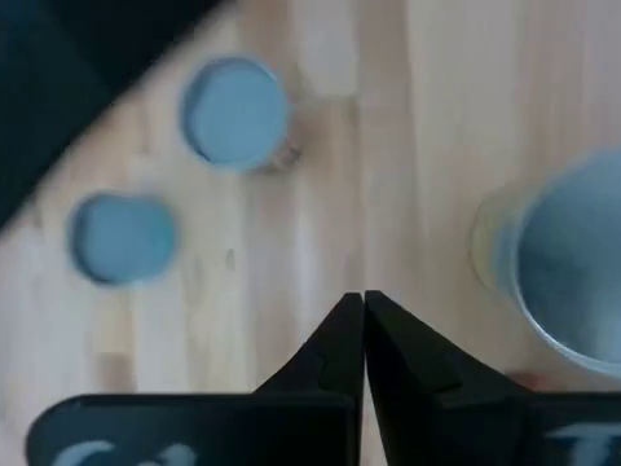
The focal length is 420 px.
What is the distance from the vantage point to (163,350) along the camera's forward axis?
0.313 meters

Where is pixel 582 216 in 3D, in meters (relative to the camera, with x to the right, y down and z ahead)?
(0.078, -0.005, 0.118)

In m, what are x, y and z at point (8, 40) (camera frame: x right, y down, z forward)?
(-0.226, -0.144, 0.318)

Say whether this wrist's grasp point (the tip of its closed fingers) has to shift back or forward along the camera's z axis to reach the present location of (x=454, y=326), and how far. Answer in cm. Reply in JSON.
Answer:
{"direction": "forward", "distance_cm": 11.0}

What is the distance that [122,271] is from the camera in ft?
0.944

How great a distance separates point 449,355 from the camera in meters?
0.069

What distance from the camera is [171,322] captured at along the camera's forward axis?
0.311 metres

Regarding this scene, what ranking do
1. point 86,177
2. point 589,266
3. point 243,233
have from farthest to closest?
point 86,177, point 243,233, point 589,266

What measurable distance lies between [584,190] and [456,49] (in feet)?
0.425

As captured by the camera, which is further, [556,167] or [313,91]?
[313,91]

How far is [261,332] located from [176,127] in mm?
159

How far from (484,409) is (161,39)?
1.034 feet

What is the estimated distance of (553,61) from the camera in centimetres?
20.6

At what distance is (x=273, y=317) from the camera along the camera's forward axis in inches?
11.50

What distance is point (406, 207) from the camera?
0.881ft

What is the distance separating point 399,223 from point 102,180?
8.81 inches

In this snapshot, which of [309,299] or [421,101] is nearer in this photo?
[421,101]

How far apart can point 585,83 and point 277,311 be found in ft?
0.731

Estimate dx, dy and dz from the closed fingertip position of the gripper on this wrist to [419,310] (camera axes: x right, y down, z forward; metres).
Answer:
(0.046, 0.021, 0.115)

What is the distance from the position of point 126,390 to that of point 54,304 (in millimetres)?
89

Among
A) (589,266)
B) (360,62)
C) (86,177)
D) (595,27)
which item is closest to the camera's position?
(589,266)

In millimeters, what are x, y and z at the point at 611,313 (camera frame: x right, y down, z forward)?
(85, 23, 115)

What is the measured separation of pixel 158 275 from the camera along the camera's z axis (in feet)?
1.019

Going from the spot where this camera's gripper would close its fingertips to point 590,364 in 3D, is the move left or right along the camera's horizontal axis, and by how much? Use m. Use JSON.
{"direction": "right", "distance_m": 0.068}

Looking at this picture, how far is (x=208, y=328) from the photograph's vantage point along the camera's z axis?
0.304m

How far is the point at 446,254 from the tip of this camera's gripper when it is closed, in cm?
12.6

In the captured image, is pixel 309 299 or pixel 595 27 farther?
pixel 309 299
